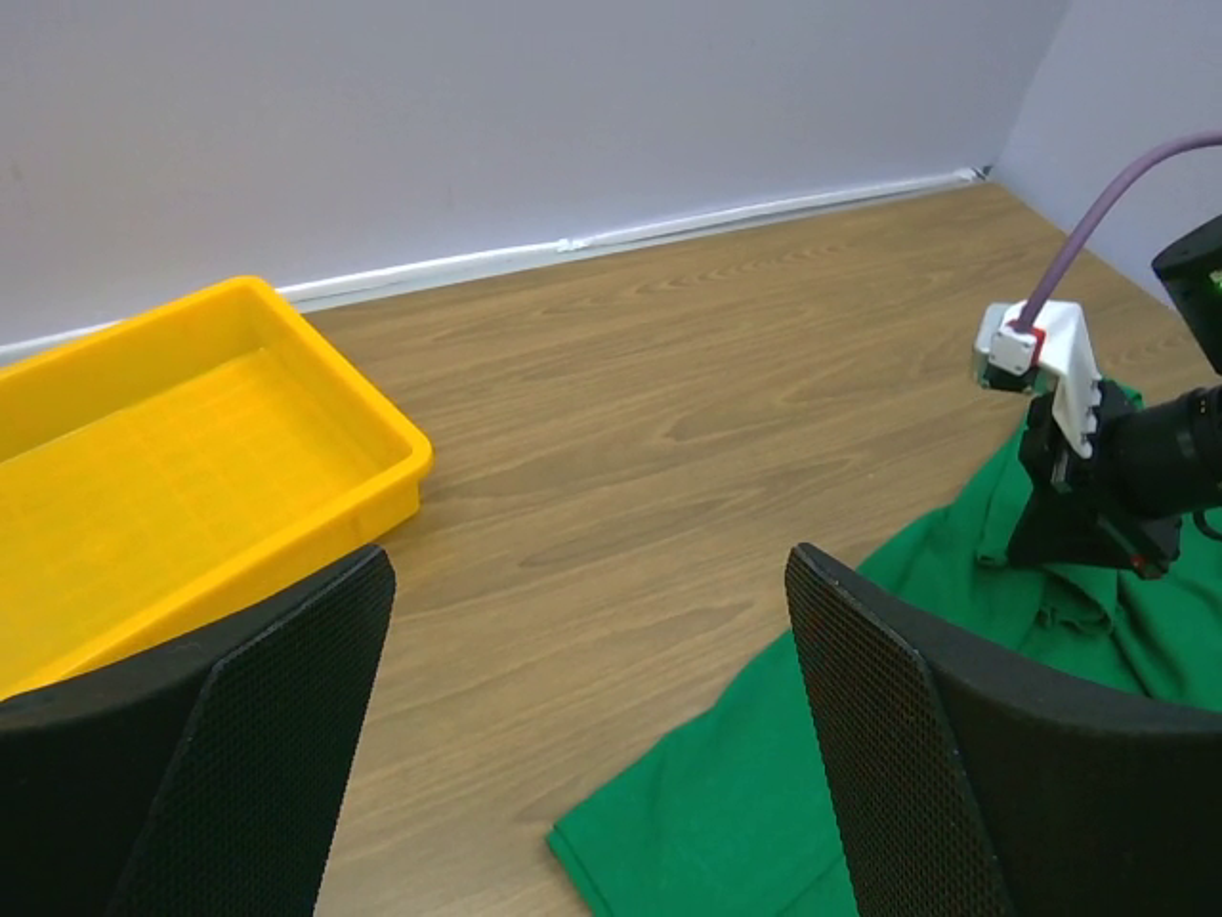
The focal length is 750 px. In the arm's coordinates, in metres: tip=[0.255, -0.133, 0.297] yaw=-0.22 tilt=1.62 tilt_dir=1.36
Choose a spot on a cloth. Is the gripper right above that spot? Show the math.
Cloth: at (718, 822)
Spot straight below the gripper: (565, 894)
Error right in the picture ≈ 0.080 m
Error up in the picture ≈ 0.035 m
Picture right, in the arm's axes = (cos(yaw), sin(yaw)) = (cos(-0.22), sin(-0.22)) = (0.976, -0.218)
Picture up, in the arm's axes = (-sin(yaw), cos(yaw)) = (0.218, 0.976)
Move = error right × picture right + error up × picture up = 0.080 × (0.976, -0.218) + 0.035 × (0.218, 0.976) = (0.086, 0.017) m
Target = tip + move = (0.255, -0.133) + (0.086, 0.017) = (0.341, -0.116) m
Length of the move = √(0.086² + 0.017²) = 0.088 m
Lined up (within 0.02 m)? 0.088 ≥ 0.02, so no
